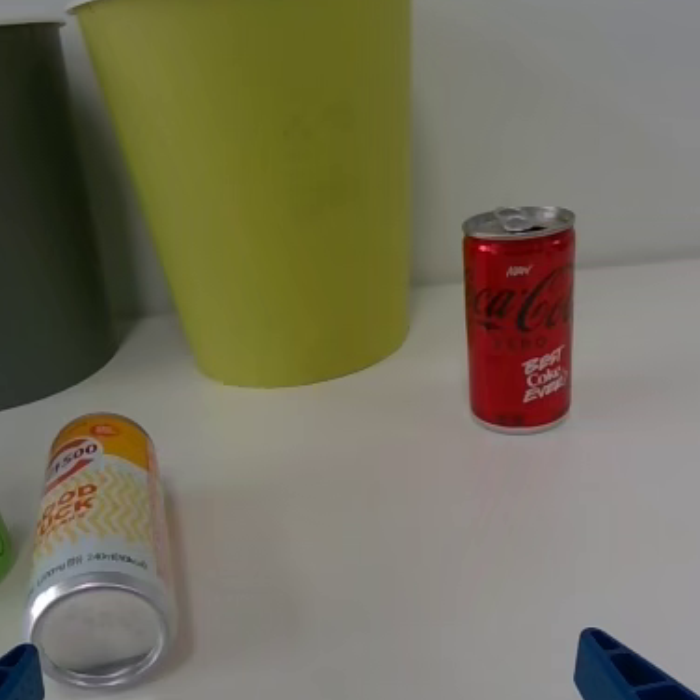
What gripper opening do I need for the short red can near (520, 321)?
Best guess: 51 mm.
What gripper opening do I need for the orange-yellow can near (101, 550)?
Best guess: 50 mm.
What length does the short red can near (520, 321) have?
I'd say 109 mm.
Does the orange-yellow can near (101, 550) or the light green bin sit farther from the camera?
The light green bin is deeper.
